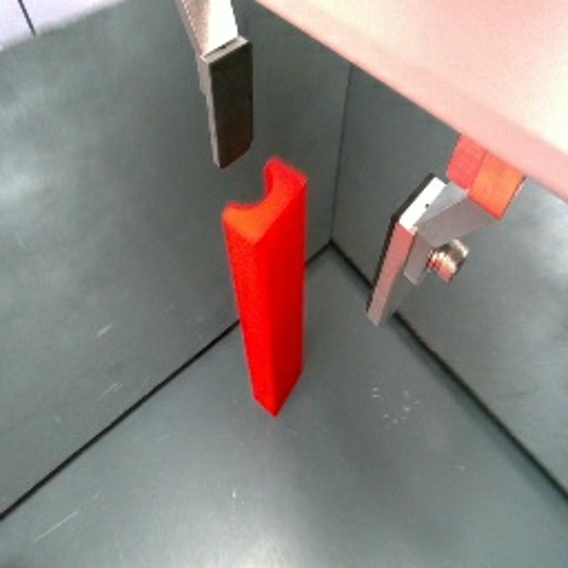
Does pixel (245, 393) appear deeper in the image than pixel (276, 360)?
Answer:
Yes
Please report the distance between the lens and pixel (307, 489). (in millimeters)
Answer:
246 mm
Which is the more distant of pixel (380, 249) and pixel (296, 429)?
Answer:
Pixel (380, 249)
How far is pixel (482, 500) from where the picture was taken in millimeters?
Answer:
237 mm
Depth reading at pixel (109, 313) in millimeters?
Answer:
262 mm
